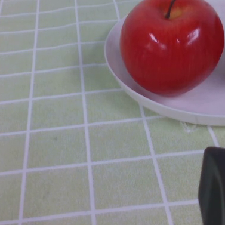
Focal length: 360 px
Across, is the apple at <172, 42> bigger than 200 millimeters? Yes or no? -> no
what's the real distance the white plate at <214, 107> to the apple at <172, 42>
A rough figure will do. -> approx. 73 millimeters
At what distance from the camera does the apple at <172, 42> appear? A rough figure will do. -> approx. 262 millimeters
